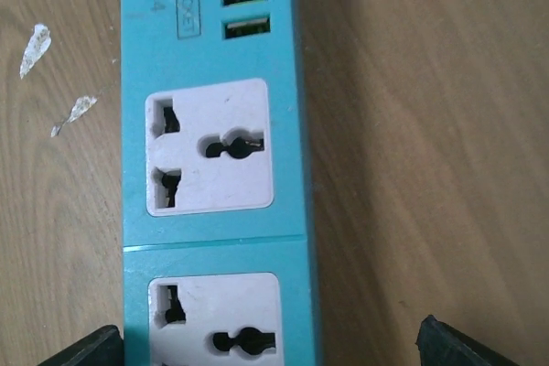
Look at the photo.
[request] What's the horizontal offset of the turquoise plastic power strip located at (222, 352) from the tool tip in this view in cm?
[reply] Just about 1.3 cm left.
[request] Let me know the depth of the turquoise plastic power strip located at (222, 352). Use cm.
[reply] Looks like 8.9 cm.
